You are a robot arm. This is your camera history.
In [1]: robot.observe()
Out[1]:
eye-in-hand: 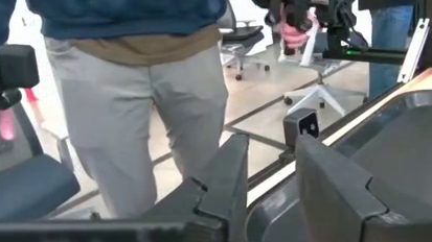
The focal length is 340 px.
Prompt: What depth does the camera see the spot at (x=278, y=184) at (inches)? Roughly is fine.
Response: 16 in.

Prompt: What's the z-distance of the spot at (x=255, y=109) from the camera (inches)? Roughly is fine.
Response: 105 in.

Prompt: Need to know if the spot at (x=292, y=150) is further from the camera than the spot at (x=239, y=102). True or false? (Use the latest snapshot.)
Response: False.

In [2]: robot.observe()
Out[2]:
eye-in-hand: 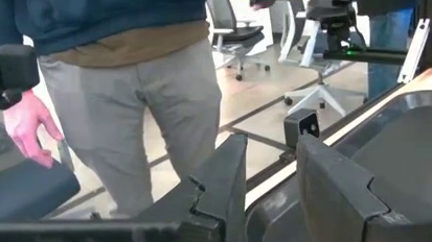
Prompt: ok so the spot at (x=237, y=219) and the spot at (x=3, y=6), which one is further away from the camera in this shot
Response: The spot at (x=3, y=6).

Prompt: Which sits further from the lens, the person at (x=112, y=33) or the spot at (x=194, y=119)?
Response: The spot at (x=194, y=119).

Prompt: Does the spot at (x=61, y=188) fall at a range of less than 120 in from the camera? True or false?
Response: True.

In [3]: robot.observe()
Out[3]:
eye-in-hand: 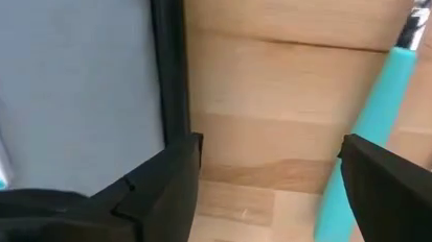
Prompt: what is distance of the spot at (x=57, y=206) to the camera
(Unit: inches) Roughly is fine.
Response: 9 in.

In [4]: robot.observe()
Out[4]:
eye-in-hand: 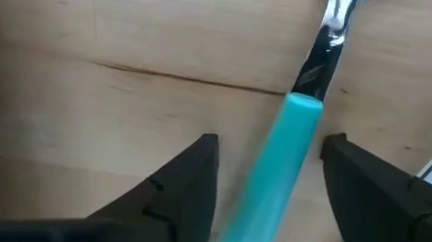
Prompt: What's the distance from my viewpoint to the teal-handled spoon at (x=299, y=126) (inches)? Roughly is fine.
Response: 4 in.

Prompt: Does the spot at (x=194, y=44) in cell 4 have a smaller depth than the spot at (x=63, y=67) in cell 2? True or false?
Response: True.

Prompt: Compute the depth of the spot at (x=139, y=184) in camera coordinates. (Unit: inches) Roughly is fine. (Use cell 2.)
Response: 31 in.

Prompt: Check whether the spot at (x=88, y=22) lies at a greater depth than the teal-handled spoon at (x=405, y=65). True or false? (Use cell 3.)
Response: True.

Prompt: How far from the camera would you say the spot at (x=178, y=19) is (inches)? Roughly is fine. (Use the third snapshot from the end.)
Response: 26 in.

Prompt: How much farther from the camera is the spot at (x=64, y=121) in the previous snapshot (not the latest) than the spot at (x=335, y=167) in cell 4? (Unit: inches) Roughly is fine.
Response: 4 in.

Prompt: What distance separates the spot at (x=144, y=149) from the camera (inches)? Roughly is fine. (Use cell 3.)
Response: 7 in.

